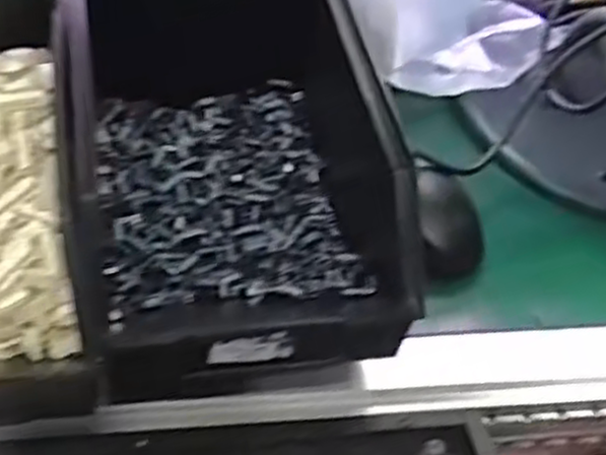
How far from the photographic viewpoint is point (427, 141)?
0.550 meters

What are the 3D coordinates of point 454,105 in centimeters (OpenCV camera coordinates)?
(10.5, -8.6, 56.3)

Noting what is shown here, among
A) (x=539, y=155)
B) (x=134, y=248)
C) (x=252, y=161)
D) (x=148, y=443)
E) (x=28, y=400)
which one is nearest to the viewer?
(x=28, y=400)

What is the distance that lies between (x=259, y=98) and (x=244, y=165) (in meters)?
0.053

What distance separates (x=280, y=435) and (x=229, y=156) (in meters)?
0.184

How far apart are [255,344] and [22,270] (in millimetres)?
121

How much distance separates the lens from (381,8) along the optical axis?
494mm

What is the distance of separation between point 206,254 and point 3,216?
0.381ft

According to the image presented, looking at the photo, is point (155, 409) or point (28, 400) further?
point (155, 409)

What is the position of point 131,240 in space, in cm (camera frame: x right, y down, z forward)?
(-9.6, 0.7, 42.4)

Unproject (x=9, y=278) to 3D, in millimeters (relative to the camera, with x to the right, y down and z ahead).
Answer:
(-143, 25, 363)

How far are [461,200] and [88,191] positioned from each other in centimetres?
23.6

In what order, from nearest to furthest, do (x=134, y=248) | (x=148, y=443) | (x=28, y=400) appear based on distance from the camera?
(x=28, y=400) → (x=148, y=443) → (x=134, y=248)

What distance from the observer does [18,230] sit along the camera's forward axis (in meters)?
0.375

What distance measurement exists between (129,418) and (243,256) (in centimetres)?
11.4

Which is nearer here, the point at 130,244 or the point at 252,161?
the point at 130,244

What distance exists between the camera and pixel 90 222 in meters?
0.326

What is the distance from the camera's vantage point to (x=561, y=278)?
1.621 feet

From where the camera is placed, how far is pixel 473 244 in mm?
469

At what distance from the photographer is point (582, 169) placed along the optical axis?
0.530 metres

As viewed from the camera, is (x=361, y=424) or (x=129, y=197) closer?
(x=361, y=424)

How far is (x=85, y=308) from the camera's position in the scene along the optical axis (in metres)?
0.317

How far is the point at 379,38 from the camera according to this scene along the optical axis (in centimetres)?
50.0
